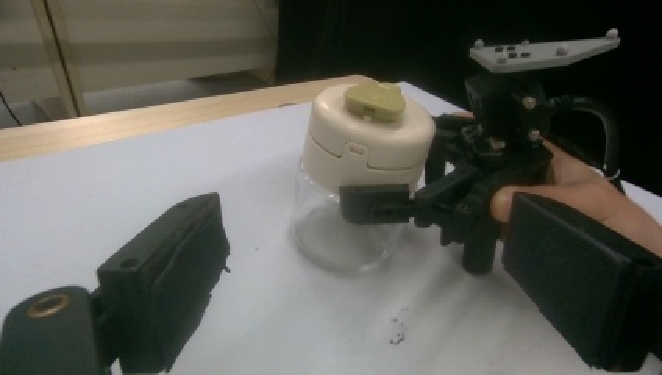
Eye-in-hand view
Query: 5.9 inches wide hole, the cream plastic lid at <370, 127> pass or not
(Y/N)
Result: Y
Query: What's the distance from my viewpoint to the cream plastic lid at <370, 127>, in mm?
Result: 186 millimetres
